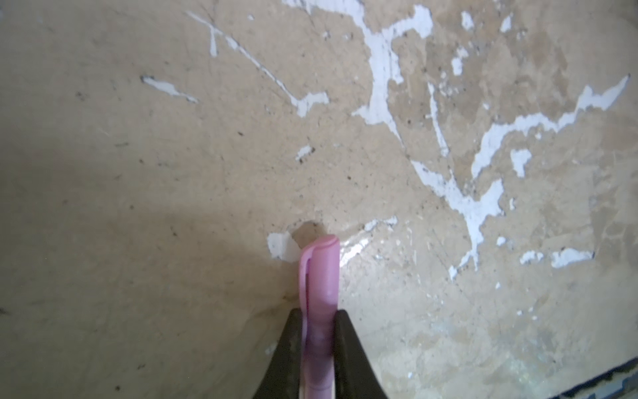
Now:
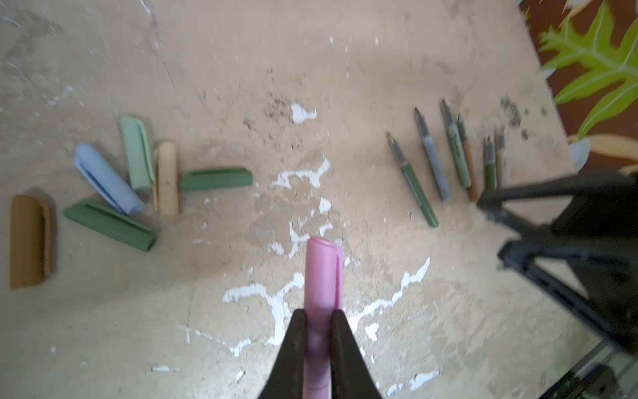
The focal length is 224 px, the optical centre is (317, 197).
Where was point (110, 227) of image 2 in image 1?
out of view
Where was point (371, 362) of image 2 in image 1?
[509, 206]
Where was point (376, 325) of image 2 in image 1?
[527, 154]
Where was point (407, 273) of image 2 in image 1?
[589, 89]
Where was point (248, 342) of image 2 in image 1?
[323, 98]
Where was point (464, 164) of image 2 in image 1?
out of view
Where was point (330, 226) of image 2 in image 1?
out of view
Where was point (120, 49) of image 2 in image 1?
out of view
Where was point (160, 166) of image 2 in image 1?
out of view
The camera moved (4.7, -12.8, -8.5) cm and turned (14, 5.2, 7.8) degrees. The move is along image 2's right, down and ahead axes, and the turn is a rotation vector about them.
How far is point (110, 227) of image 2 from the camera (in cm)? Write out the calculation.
Same point in image 1: out of view, so can't triangulate
Depth ≈ 16.1 cm
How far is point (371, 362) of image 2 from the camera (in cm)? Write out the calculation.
Same point in image 1: (509, 206)
Lens distortion: small, but non-square pixels can throw off triangulation
Depth ≈ 21.9 cm
